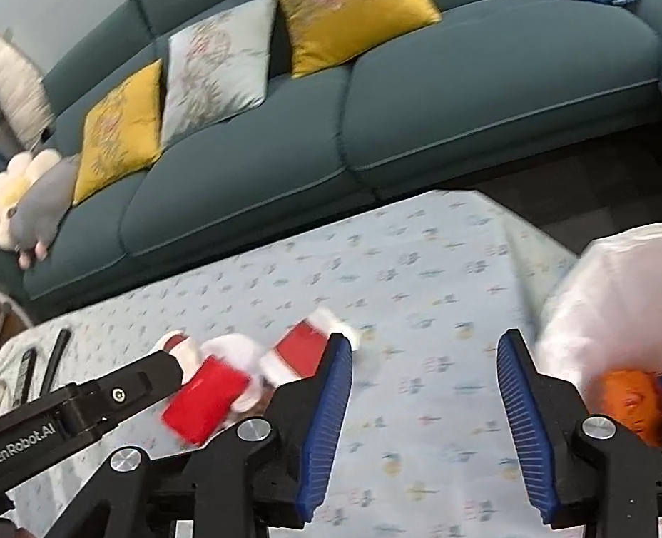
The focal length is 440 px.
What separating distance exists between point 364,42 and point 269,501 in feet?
3.87

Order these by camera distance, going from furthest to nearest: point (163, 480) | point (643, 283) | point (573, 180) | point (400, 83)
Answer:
point (573, 180) > point (400, 83) > point (643, 283) > point (163, 480)

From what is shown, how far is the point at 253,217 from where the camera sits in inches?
40.20

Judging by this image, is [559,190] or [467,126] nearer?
[467,126]

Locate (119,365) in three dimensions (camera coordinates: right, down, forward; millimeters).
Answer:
(-332, 150, 620)

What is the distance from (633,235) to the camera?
317 millimetres

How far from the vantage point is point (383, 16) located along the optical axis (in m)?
1.00

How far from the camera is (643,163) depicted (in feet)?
2.94

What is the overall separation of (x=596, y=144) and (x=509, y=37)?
0.45 meters

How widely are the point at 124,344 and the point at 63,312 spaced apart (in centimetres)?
107.2

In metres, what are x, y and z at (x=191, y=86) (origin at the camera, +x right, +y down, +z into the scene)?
(-0.435, -0.521, 1.195)

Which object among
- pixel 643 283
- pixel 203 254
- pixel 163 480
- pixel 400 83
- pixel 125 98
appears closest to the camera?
pixel 163 480

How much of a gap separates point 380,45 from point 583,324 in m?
0.96

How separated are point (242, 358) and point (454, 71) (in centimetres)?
68.5

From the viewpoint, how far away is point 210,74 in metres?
1.16

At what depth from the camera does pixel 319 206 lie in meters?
0.99

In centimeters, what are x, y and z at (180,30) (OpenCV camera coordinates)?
(-57.7, -81.8, 135.4)

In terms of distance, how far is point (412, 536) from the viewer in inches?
11.42

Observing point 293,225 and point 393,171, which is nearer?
point 393,171

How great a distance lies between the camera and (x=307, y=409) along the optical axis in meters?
0.10

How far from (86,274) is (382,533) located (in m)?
1.27

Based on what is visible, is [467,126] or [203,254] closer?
[467,126]

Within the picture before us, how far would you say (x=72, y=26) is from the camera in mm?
1496
